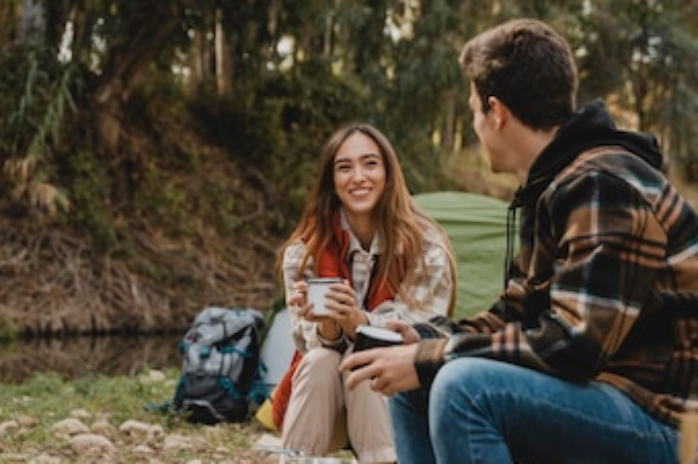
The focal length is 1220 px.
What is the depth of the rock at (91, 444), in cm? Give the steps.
Opposite edges: (69, 443), (113, 444)
Actual size ≈ 18.0 cm
Size in pixels = √((113 − 69)² + (444 − 443)²) = 44 px
Distance = focal length × actual size / size in pixels = 1220 × 18.0 / 44 = 499.1 cm
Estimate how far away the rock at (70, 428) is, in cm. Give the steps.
Opposite edges: (53, 431), (86, 424)
Actual size ≈ 14.5 cm
Size in pixels = √((86 − 53)² + (431 − 424)²) = 34 px
Distance = focal length × actual size / size in pixels = 1220 × 14.5 / 34 = 520.3 cm
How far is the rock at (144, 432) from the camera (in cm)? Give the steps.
Opposite edges: (118, 428), (165, 437)
Actual size ≈ 20.5 cm
Size in pixels = √((165 − 118)² + (437 − 428)²) = 48 px
Distance = focal length × actual size / size in pixels = 1220 × 20.5 / 48 = 521.0 cm
